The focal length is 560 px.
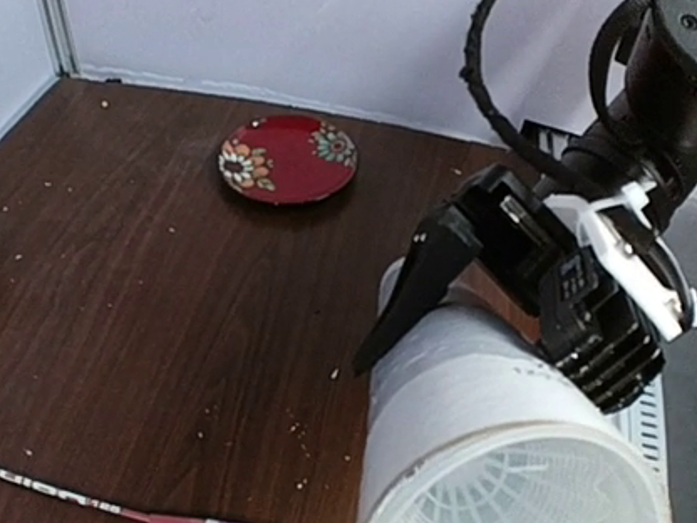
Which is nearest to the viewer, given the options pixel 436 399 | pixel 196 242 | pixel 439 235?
pixel 436 399

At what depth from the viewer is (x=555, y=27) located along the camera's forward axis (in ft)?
2.053

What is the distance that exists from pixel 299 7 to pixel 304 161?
0.726 feet

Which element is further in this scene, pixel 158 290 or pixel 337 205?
pixel 337 205

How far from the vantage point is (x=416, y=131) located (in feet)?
2.316

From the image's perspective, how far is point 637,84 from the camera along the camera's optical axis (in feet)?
0.620

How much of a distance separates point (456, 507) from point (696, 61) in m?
0.153

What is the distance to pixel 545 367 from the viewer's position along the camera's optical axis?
13.0cm

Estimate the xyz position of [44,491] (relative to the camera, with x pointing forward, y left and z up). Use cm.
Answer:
(37.7, 24.3, -17.9)

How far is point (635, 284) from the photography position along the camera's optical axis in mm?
146

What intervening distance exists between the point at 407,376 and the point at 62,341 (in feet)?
1.422

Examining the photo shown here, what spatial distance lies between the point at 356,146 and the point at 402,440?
1.945ft

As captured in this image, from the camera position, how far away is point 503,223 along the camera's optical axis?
0.701 feet

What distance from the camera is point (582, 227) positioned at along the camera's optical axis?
6.73 inches

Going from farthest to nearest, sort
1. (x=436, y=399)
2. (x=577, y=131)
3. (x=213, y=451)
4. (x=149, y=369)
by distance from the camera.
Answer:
1. (x=577, y=131)
2. (x=149, y=369)
3. (x=213, y=451)
4. (x=436, y=399)

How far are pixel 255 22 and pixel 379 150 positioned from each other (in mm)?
252

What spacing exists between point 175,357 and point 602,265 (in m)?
0.404

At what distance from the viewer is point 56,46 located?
2.503 ft

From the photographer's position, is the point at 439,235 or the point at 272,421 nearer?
the point at 439,235

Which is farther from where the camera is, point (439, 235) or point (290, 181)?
point (290, 181)

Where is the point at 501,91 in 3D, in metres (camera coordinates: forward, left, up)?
(0.711, -0.203, 0.228)

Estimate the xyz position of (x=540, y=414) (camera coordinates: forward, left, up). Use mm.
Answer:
(98, -36, -28)

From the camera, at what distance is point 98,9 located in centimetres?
73.0
